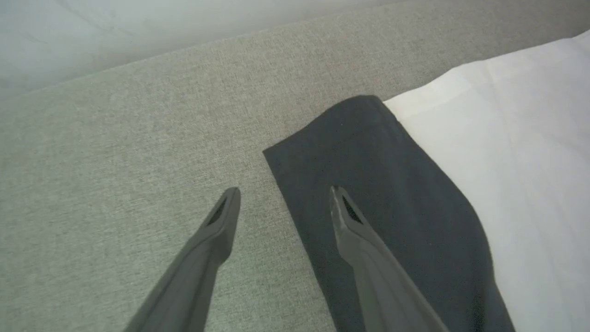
Judging by eye, the spot at (169, 205) is 14.9 cm from the camera.
The spot at (536, 171) is at a depth of 15.5 cm.
The estimated depth of the spot at (381, 226) from the camera is 13.4 cm.
Between the spot at (97, 202) and the spot at (219, 249), the one lying at greater depth is the spot at (97, 202).
Judging by eye, the spot at (256, 170) is 15.7 cm from the camera.
In this image, the depth of the spot at (122, 300) is roughly 13.2 cm.
